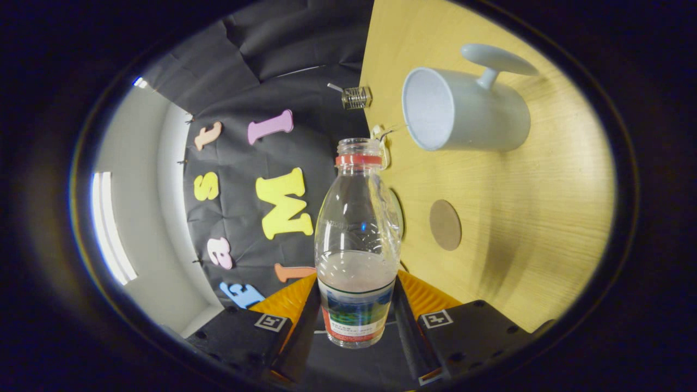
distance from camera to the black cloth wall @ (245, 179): 843 millimetres
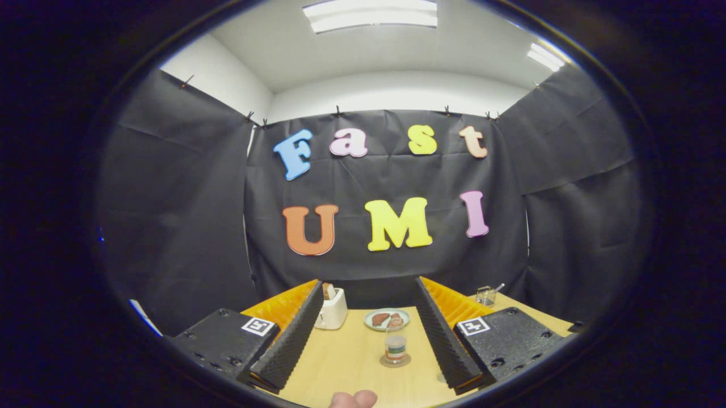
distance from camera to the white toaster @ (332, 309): 608 millimetres
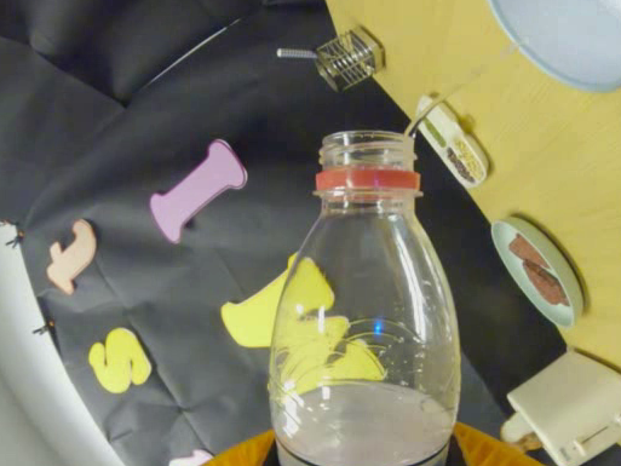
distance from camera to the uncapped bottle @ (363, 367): 95 millimetres
